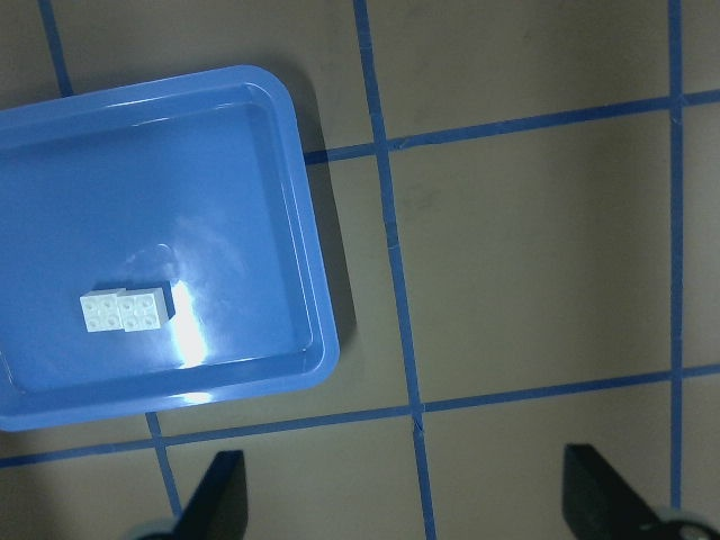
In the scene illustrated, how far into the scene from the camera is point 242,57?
41.2 centimetres

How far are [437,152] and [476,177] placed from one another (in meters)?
0.039

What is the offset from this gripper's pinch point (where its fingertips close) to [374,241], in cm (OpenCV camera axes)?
(-0.5, -8.2, 28.8)

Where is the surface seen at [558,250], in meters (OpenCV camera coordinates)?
(0.165, -0.014, 0.448)

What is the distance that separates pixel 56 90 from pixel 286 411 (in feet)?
1.104

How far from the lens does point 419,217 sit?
17.42 inches

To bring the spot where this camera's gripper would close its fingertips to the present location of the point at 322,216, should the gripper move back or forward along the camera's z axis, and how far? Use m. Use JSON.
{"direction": "forward", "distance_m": 0.283}

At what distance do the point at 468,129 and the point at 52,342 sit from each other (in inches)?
16.28

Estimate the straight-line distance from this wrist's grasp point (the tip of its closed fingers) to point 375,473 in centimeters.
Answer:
37.2

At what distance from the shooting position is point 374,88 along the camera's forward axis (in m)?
0.417

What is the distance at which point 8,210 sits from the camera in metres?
0.442

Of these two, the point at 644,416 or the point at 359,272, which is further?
the point at 644,416

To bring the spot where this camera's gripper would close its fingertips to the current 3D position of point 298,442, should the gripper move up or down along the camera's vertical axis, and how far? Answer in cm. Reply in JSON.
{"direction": "down", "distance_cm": 10.8}

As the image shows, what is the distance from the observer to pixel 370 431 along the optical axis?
1.616 feet

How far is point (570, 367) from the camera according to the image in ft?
1.560

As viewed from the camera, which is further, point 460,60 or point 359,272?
point 359,272

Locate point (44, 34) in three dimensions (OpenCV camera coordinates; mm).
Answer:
(-256, -184, 409)

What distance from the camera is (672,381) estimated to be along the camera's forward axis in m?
0.478

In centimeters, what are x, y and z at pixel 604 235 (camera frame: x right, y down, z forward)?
(20.4, -2.6, 44.5)

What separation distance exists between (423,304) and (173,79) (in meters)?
0.270

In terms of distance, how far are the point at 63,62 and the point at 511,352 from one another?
1.474 feet

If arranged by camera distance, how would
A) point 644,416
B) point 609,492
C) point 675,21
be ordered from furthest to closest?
point 644,416
point 675,21
point 609,492

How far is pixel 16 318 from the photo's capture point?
46.6 centimetres

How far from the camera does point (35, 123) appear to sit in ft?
1.301

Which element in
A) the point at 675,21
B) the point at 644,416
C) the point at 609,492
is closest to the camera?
the point at 609,492

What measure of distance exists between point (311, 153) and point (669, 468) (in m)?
0.452

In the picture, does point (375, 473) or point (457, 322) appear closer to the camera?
point (457, 322)
